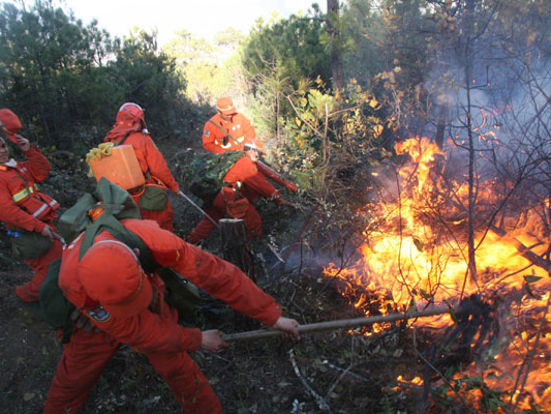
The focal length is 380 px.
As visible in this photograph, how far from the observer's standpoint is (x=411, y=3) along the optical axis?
6.63 m

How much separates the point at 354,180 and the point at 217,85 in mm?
12976

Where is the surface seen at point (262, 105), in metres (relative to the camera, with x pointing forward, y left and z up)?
(10.20, 0.36, 2.75)

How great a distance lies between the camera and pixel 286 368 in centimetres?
324

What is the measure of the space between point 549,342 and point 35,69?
996cm

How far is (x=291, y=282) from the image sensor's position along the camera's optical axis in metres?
3.99

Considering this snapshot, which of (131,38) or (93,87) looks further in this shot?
(131,38)

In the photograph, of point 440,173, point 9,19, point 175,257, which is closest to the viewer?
point 175,257

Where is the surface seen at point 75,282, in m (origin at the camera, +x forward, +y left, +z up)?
(2.10, 1.09, -0.41)

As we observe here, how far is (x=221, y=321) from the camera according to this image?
3812 millimetres

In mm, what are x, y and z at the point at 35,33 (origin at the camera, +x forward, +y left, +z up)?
(8900, 5531, 3999)

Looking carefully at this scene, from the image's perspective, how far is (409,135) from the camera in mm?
6213

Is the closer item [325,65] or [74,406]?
[74,406]

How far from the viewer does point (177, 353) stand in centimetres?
246

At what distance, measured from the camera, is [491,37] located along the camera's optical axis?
16.1ft

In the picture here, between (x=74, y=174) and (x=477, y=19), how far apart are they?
8.09 meters

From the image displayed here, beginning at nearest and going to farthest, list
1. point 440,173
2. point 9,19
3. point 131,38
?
point 440,173, point 9,19, point 131,38

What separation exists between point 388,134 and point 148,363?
6053 mm

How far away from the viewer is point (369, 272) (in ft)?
13.4

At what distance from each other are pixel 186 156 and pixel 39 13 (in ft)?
15.6

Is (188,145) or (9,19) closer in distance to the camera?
(9,19)

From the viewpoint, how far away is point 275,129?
9.91 metres

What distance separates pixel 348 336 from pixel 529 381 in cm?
141
